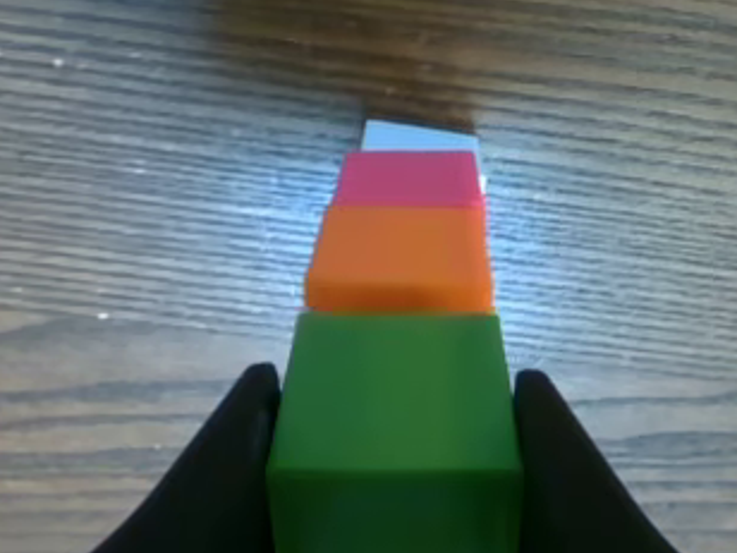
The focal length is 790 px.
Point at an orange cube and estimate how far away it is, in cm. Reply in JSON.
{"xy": [400, 257], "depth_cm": 11.0}
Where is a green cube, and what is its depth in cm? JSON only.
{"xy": [396, 453], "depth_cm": 7.7}
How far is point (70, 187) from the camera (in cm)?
18.6
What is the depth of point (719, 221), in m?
0.187
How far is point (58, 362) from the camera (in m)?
0.203
